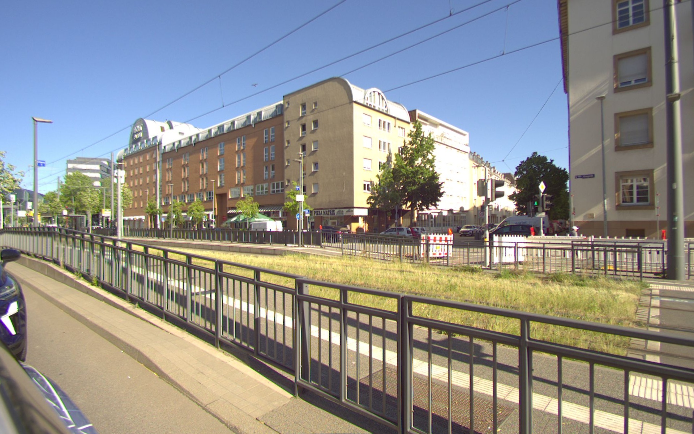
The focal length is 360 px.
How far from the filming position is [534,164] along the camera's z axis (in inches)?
2076

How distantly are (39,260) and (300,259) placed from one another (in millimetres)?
8603

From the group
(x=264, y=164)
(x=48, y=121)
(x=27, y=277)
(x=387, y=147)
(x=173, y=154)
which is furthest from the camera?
(x=173, y=154)

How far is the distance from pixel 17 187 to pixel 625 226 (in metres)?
36.9

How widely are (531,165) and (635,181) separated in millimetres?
31439

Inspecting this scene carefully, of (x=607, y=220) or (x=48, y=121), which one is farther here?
(x=607, y=220)

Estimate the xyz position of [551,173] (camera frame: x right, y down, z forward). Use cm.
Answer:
(2956, -580, 5072)

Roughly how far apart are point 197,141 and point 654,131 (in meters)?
69.4

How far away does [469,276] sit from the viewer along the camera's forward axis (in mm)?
10522

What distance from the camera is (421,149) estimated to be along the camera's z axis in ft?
145

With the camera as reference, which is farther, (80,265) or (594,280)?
(594,280)

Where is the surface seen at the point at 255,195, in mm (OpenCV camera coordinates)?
(-13770, -3164, 57427)

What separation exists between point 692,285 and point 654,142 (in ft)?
45.9

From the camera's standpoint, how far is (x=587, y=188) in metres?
20.6

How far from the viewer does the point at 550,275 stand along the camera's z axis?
9.79 metres

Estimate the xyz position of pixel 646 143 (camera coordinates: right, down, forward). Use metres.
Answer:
(16.04, -3.72, 18.96)

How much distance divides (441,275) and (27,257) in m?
13.5

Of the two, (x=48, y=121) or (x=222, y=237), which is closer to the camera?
(x=48, y=121)

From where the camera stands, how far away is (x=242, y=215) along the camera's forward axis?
1890 inches

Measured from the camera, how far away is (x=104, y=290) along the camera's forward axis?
6566 mm

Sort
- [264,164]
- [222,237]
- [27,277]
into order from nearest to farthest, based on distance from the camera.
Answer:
[27,277] → [222,237] → [264,164]

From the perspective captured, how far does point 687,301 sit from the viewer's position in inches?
271

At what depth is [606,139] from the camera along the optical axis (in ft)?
65.7
